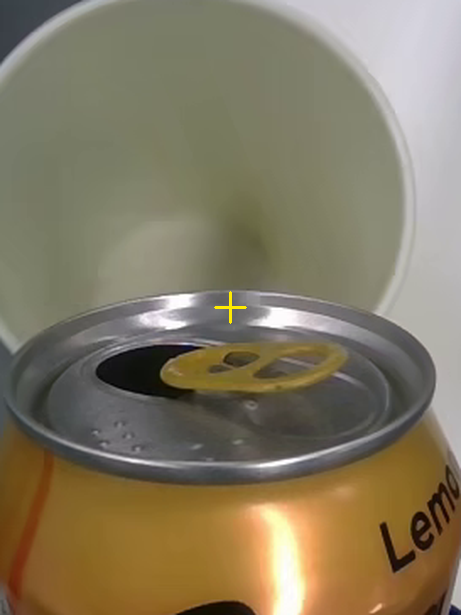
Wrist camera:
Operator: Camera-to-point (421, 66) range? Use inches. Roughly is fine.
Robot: 24 inches.
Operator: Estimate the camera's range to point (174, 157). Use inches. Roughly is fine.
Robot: 18 inches.
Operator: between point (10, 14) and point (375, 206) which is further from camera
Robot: Point (10, 14).
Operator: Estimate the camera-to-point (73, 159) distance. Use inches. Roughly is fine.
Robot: 15 inches.
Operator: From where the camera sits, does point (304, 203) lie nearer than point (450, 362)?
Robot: Yes.
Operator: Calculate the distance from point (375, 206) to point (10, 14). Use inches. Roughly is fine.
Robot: 54 inches.
